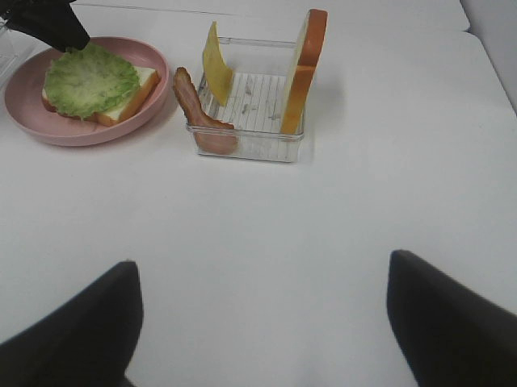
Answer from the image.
Operator: Is this statement false or true: the bacon strip located at (220, 144) is not to the left of the bread slice located at (309, 43)?
A. false
B. true
Robot: A.
Operator: Using only one horizontal arrow key, which one, right or left, walks a crosshair from the bread slice located at (309, 43) onto the bacon strip located at (220, 144)?
A. left
B. right
Robot: A.
